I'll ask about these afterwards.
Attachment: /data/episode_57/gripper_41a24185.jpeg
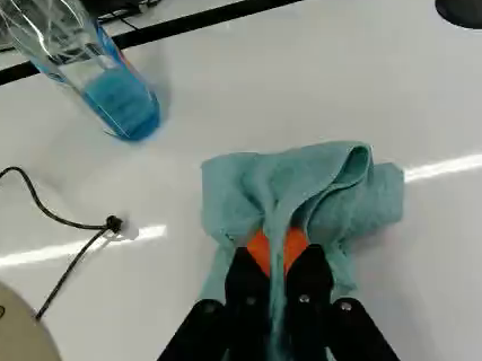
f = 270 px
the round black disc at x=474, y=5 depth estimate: 12.0 inches.
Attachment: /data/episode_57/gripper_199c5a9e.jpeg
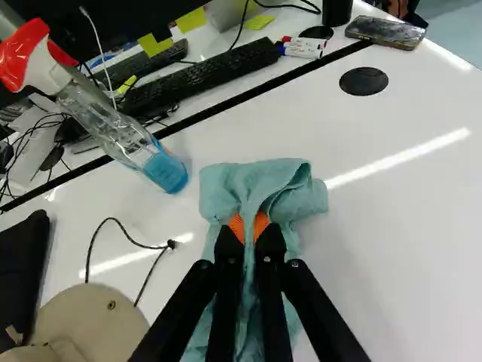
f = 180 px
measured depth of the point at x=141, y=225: 13.5 inches.
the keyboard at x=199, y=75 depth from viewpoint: 18.5 inches.
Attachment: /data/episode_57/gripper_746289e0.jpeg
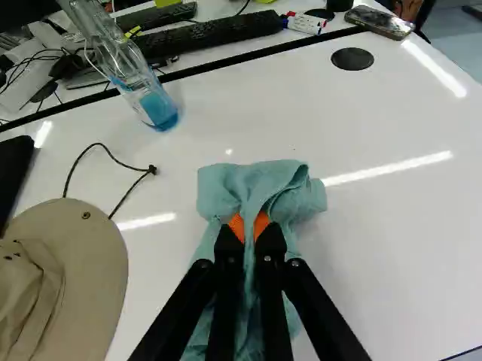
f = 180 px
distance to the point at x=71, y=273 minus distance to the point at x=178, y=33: -10.0 inches.
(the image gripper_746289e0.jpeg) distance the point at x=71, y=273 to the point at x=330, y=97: 20.6 inches.
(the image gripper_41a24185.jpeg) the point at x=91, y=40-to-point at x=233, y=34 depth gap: 5.3 inches.
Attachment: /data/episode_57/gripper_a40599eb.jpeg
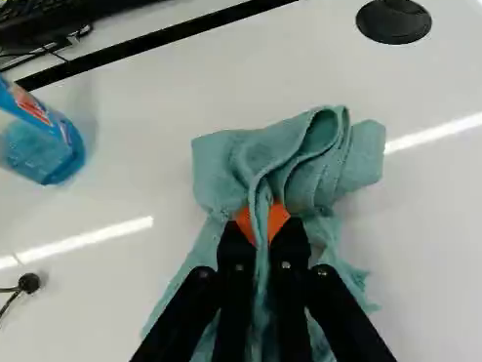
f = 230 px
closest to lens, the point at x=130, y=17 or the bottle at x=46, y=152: The bottle at x=46, y=152.
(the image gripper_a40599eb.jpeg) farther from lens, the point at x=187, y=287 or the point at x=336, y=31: The point at x=336, y=31.
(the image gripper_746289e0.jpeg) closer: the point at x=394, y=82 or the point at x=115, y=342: The point at x=115, y=342.
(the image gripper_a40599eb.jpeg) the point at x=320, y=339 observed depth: 5.5 inches.
